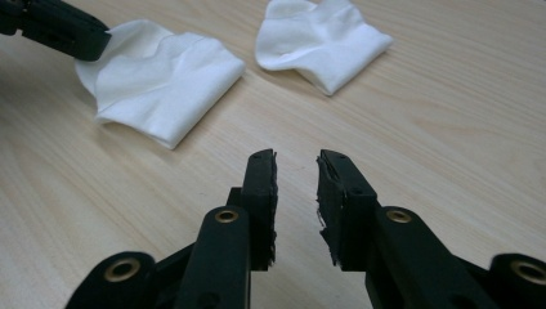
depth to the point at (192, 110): 17.8cm
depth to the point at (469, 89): 21.2cm
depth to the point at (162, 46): 19.9cm
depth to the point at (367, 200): 7.1cm
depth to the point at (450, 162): 17.3cm
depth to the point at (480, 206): 15.7cm
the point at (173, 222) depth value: 14.5cm
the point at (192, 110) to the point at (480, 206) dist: 18.0cm
